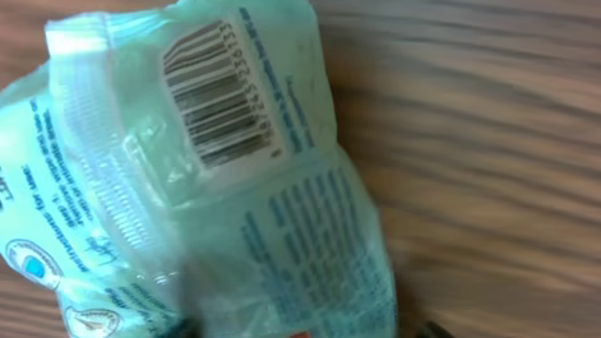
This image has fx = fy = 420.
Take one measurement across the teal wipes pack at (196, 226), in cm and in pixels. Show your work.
Actual size ≈ 7.6 cm
Edge pixels: (29, 279), (356, 177)
Apparent size = √((356 - 29)² + (279 - 177)²) = 343 px
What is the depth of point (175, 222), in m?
0.081
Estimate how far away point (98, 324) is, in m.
0.095
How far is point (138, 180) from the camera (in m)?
0.079
